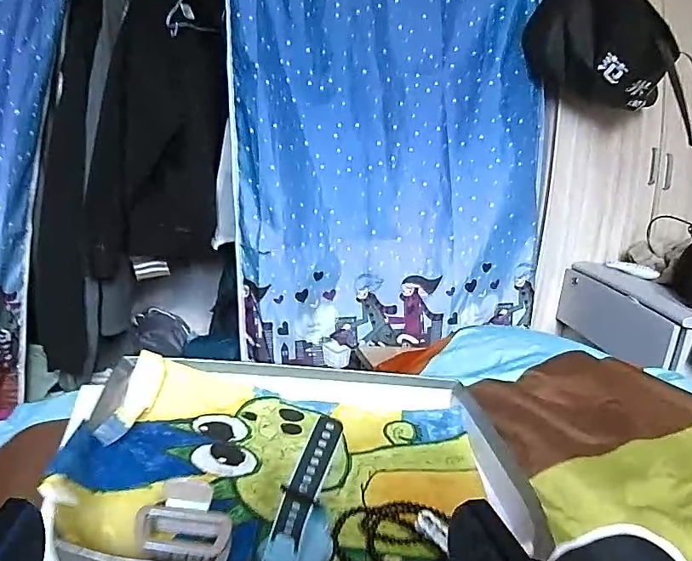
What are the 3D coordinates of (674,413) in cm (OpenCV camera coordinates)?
(44.0, 14.9, 57.1)

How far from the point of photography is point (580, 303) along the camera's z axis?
1146mm

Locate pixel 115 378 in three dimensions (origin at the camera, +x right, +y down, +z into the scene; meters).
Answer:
(-0.210, 0.088, 0.437)

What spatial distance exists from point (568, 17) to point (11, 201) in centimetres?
118.4

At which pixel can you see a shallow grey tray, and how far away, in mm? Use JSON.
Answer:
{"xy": [498, 465], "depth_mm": 433}

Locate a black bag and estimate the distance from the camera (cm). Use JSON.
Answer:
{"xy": [601, 49], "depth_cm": 91.3}

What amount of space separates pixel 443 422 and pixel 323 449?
241 millimetres

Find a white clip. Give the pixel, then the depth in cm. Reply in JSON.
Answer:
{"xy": [431, 524], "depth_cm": 34.1}

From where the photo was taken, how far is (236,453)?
41.4 cm

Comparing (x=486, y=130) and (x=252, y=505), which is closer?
(x=252, y=505)

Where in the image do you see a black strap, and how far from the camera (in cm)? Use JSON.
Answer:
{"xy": [307, 491], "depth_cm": 28.5}

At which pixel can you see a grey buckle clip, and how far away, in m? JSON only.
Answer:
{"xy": [180, 526], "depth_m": 0.288}

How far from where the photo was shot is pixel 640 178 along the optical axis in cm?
119.1

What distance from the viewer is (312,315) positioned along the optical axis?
104.8cm

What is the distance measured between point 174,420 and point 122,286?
2.220ft

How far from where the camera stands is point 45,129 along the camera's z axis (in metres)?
0.837

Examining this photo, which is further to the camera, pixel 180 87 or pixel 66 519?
pixel 180 87

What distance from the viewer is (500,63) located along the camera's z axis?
98.8cm

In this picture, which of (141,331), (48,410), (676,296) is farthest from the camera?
(141,331)

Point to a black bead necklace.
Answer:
[386,531]

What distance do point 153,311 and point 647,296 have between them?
1.258m

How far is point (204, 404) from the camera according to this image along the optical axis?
0.470m

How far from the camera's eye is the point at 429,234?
3.423 feet
